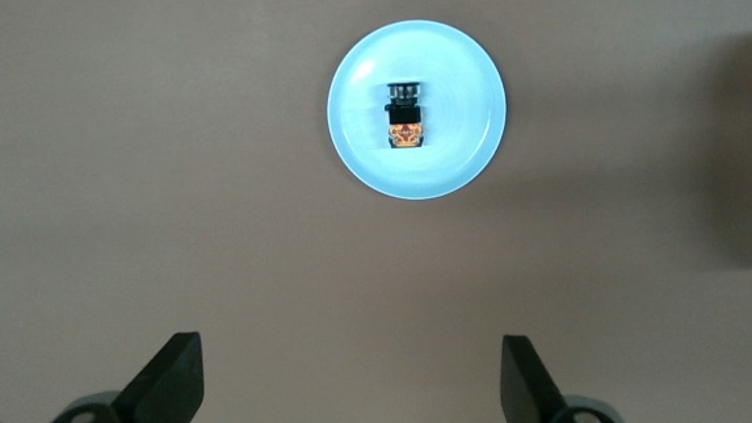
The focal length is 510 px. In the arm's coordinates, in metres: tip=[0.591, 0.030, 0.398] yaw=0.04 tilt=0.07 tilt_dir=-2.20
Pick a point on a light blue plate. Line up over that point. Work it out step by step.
Light blue plate: at (433, 54)
Spot straight below the gripper: (390, 176)
Error right in the picture ~ 0.048 m
Error up in the picture ~ 0.128 m
Picture right, in the arm's axes = (cos(yaw), sin(yaw)) = (cos(0.04), sin(0.04)) = (0.999, 0.040)
Picture up, in the arm's axes = (-sin(yaw), cos(yaw)) = (-0.040, 0.999)
Move = error right * picture right + error up * picture up = 0.048 * (0.999, 0.040) + 0.128 * (-0.040, 0.999) = (0.043, 0.130) m
Goal = tip + move = (0.591, 0.030) + (0.043, 0.130) = (0.634, 0.160) m
Length of the move = sqrt(0.043**2 + 0.130**2) = 0.137 m
Lined up already (within 0.02 m)? 0.137 >= 0.02, so no
